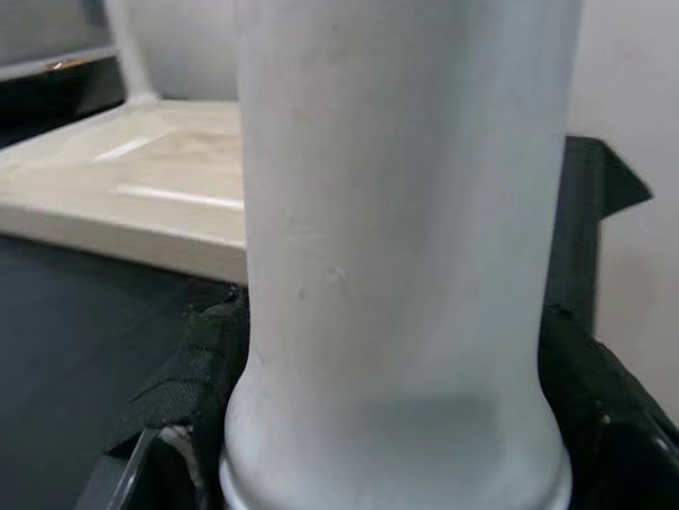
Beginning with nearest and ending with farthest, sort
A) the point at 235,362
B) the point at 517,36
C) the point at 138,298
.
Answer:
the point at 517,36
the point at 235,362
the point at 138,298

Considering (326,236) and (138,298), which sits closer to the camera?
(326,236)

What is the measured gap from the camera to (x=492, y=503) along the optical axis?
57 mm

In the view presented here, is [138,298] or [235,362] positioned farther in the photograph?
[138,298]

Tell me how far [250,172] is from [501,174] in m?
0.03

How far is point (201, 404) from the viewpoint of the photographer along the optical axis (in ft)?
0.21

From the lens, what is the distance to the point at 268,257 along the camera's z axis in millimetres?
60

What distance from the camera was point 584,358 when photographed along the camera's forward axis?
7.1 centimetres

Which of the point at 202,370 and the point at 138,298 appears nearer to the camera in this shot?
the point at 202,370

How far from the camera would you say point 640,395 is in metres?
0.06

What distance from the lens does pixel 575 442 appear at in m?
0.07

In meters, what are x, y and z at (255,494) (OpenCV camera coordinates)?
(-0.011, 0.032, 0.060)

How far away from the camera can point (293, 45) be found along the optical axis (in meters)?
0.06

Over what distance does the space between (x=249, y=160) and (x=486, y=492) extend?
0.05 meters

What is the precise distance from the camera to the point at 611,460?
0.201 feet

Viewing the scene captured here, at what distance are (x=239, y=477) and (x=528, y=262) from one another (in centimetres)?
4.8

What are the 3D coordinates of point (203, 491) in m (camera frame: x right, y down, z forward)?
(-0.019, 0.033, 0.063)

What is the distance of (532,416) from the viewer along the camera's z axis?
63 mm

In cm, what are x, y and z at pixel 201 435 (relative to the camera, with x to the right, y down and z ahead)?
(-1.9, 2.5, 6.2)

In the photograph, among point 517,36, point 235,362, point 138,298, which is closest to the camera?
point 517,36

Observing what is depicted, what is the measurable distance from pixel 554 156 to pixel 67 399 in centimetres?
28.0

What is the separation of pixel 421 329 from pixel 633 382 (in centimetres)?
3.6
